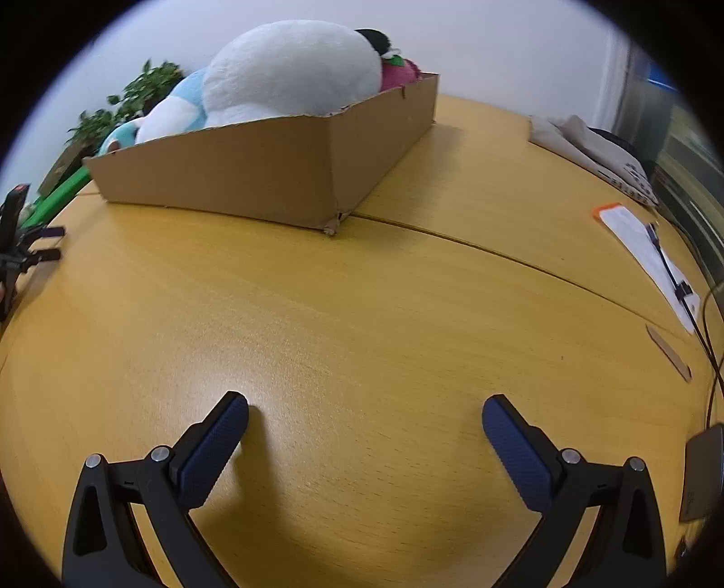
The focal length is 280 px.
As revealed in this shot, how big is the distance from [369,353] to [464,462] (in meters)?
0.069

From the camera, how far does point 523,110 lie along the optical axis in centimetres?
58.5

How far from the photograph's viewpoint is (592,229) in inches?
8.50

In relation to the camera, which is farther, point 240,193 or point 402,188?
point 402,188

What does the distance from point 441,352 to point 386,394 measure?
0.116 feet

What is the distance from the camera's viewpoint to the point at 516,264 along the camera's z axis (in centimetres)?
17.5

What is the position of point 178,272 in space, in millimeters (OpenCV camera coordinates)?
(-138, -30, 173)

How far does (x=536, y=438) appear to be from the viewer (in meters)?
0.072

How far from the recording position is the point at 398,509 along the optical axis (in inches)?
3.60

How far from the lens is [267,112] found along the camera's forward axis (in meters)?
0.186

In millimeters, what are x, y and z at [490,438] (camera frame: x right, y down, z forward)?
(53, 53, 100)

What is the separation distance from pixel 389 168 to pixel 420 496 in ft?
0.860

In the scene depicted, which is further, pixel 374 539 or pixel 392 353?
pixel 392 353

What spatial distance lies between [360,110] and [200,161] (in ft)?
0.423

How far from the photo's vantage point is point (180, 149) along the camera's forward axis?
161mm

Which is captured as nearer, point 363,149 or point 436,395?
point 436,395

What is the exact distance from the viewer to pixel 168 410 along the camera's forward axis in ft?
0.371

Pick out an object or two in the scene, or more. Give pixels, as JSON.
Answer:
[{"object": "folded cloth", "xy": [588, 145]}, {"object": "pen", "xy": [647, 253]}, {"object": "white plush", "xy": [290, 68]}, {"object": "pink toy", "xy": [401, 73]}, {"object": "small cardboard strip", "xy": [670, 353]}]
